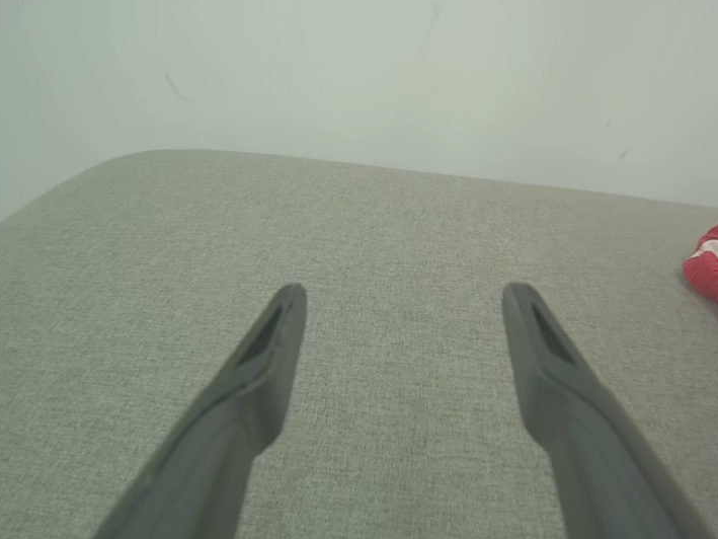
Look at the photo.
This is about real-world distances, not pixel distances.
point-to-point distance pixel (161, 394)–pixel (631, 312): 26 cm.
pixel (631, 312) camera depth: 28 cm.
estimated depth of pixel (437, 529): 18 cm.
